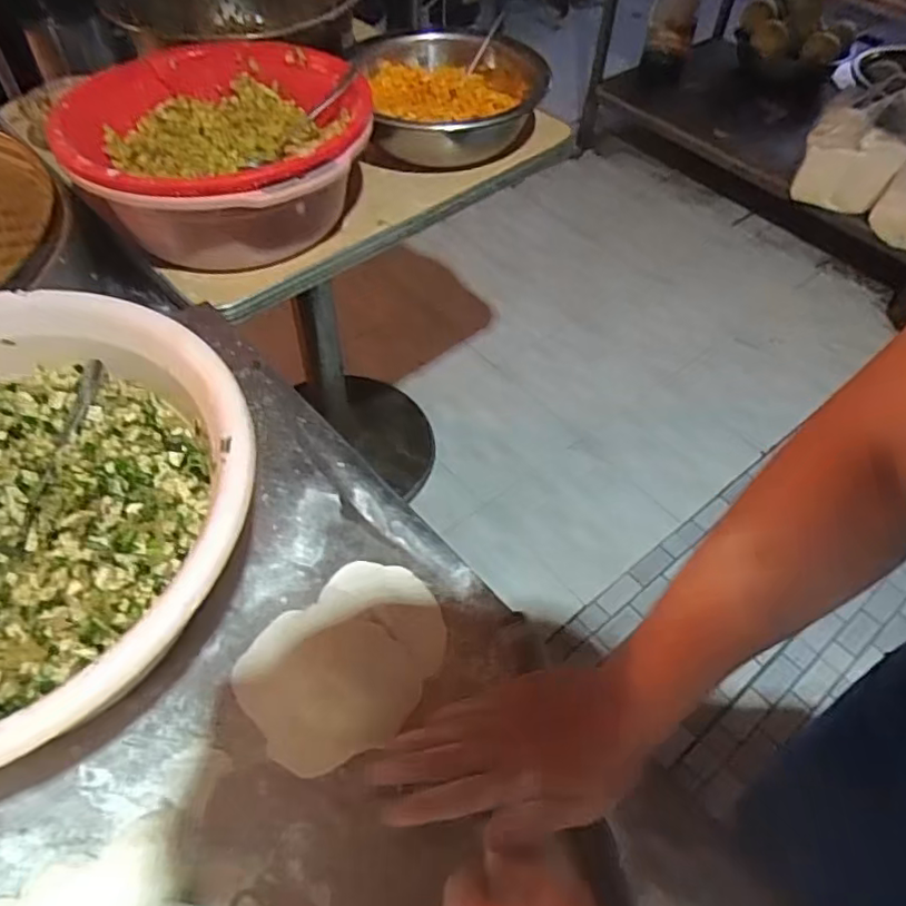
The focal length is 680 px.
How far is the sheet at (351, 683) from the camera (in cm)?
46.7
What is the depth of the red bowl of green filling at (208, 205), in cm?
75.2
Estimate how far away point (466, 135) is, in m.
0.87
